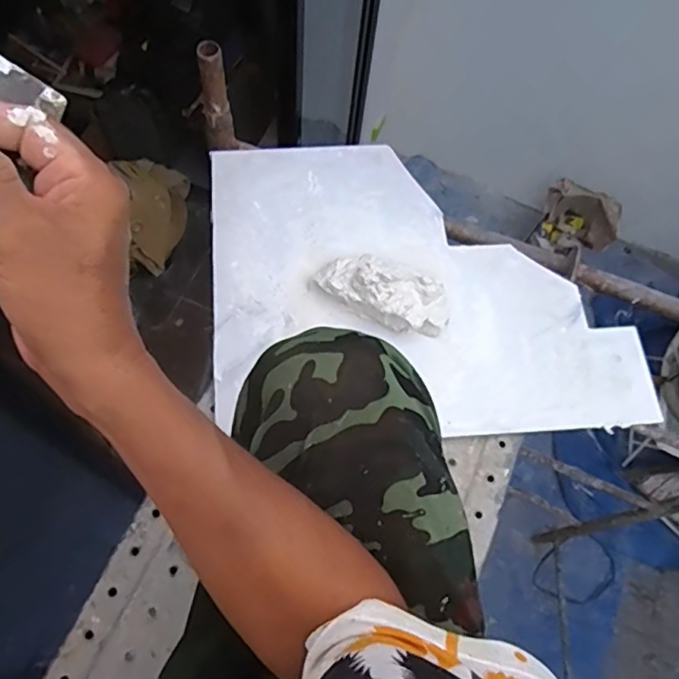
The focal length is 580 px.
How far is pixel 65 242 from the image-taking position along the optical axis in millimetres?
239

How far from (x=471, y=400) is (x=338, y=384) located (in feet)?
1.54

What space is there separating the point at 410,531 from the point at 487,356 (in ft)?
1.61

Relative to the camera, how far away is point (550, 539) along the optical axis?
2623 millimetres

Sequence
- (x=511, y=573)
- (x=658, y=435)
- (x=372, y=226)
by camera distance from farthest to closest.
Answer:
(x=511, y=573)
(x=658, y=435)
(x=372, y=226)

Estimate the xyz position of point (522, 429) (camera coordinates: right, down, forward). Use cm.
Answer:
(24.7, 12.2, 78.7)

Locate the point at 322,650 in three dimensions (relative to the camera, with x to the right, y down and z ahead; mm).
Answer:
(-8, 155, 283)

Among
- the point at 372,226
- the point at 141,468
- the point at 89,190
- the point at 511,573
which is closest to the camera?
the point at 89,190

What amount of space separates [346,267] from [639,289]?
0.47m

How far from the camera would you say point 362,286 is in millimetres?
799

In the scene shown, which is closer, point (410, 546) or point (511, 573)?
point (410, 546)

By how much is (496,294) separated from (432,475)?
52.3 cm

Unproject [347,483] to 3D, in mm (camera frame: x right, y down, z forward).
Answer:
(5, 91, 362)

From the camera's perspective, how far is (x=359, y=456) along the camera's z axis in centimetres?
36.2

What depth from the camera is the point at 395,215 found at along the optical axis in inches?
36.46

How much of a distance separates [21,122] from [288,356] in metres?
0.20

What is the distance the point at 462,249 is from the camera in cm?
90.3

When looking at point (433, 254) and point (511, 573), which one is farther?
point (511, 573)

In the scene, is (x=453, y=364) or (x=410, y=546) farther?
(x=453, y=364)

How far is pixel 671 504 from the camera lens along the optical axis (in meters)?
1.65

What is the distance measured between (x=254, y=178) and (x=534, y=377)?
0.53 metres

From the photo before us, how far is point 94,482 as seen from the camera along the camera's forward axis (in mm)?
1487

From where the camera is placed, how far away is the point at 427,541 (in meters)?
0.37
